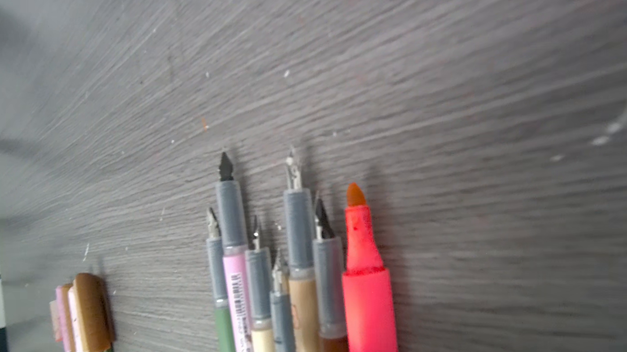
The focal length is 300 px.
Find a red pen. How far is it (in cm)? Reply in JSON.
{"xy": [372, 339], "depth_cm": 8.9}
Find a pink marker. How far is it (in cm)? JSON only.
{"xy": [229, 199], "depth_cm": 13.0}
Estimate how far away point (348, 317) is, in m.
0.093
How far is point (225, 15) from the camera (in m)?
0.137
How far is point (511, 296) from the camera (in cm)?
7.9
